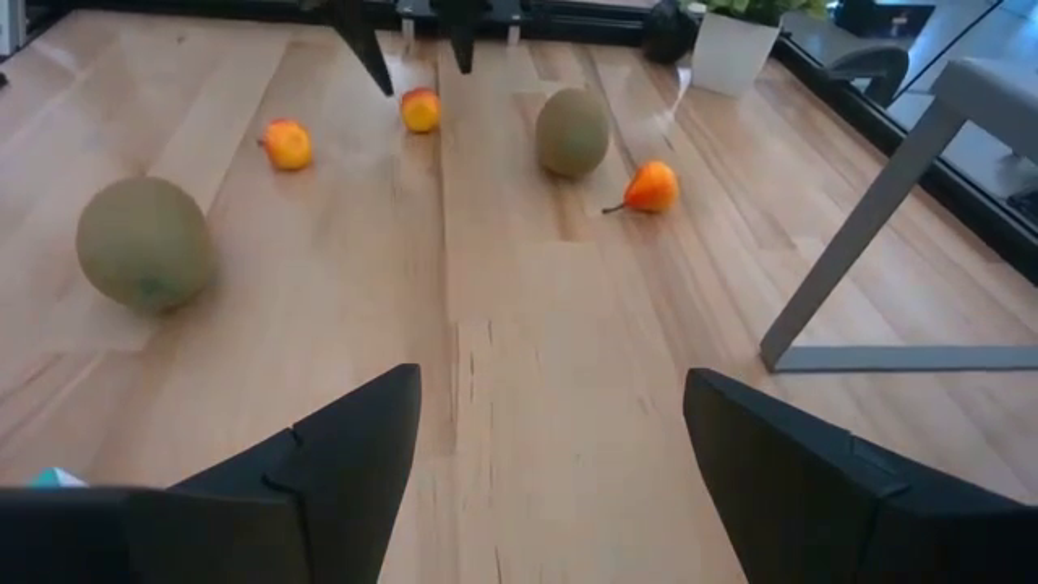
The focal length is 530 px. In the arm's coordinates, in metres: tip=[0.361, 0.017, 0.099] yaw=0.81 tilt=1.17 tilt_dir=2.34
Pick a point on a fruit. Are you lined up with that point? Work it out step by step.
Fruit: pixel (146, 253)
Going straight down, the gripper lands at: (514, 579)
Gap right in the picture ≈ -0.164 m
Gap up in the picture ≈ 0.110 m
Picture right, in the arm's axes = (cos(yaw), sin(yaw)) = (cos(0.81), sin(0.81)) = (0.689, 0.724)
Picture up, in the arm's axes = (-sin(yaw), cos(yaw)) = (-0.724, 0.689)
Move = gap right · picture right + gap up · picture up = -0.164 · (0.689, 0.724) + 0.110 · (-0.724, 0.689) = (-0.193, -0.043) m
New position = tip + move = (0.361, 0.017) + (-0.193, -0.043) = (0.168, -0.026) m
Distance to move = √((-0.193)² + (-0.043)²) = 0.198 m
Lined up (within 0.02 m)? 0.198 ≥ 0.02, so no
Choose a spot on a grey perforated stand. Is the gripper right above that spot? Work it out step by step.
Grey perforated stand: pixel (985, 90)
Going straight down, the gripper lands at: (514, 579)
Gap right in the picture ≈ 0.127 m
Gap up in the picture ≈ 0.091 m
Picture right, in the arm's axes = (cos(yaw), sin(yaw)) = (cos(0.81), sin(0.81)) = (0.689, 0.724)
Picture up, in the arm's axes = (-sin(yaw), cos(yaw)) = (-0.724, 0.689)
Move = gap right · picture right + gap up · picture up = 0.127 · (0.689, 0.724) + 0.091 · (-0.724, 0.689) = (0.022, 0.155) m
New position = tip + move = (0.361, 0.017) + (0.022, 0.155) = (0.383, 0.172) m
Distance to move = √(0.022² + 0.155²) = 0.157 m
Lined up (within 0.02 m)? 0.157 ≥ 0.02, so no
